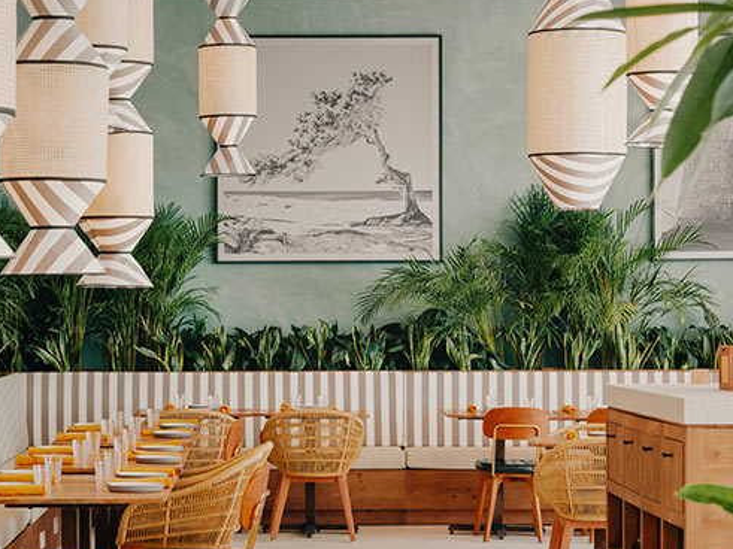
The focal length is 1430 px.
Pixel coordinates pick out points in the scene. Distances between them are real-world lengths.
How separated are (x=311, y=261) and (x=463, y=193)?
142cm

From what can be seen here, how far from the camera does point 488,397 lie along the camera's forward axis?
1060 cm

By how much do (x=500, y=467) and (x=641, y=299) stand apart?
324cm

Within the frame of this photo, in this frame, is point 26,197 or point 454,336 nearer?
point 26,197

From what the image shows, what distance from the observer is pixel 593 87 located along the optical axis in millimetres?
7339

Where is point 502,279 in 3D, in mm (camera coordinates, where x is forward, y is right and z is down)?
(12200, 1136, 48)

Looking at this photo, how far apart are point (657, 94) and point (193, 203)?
5345 millimetres

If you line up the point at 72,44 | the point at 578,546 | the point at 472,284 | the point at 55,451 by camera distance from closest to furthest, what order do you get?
the point at 72,44, the point at 55,451, the point at 578,546, the point at 472,284

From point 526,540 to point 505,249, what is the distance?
3076 millimetres

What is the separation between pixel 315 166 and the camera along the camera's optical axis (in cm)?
1220

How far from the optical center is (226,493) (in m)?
6.35

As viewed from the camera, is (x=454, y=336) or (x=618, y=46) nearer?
(x=618, y=46)

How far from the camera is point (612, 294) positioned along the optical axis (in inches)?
457

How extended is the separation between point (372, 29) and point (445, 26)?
622 millimetres

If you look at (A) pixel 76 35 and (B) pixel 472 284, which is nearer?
(A) pixel 76 35

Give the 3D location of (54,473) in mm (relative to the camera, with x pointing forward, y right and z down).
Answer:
(6314, -1404, 897)

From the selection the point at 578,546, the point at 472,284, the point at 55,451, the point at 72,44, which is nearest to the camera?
the point at 72,44

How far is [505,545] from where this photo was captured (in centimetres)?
970

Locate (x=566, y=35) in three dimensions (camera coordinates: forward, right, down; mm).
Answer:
(7337, 991, -1192)

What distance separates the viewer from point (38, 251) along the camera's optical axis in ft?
19.5

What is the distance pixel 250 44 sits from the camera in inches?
377

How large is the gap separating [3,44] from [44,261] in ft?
7.31

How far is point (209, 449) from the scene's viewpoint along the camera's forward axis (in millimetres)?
9272
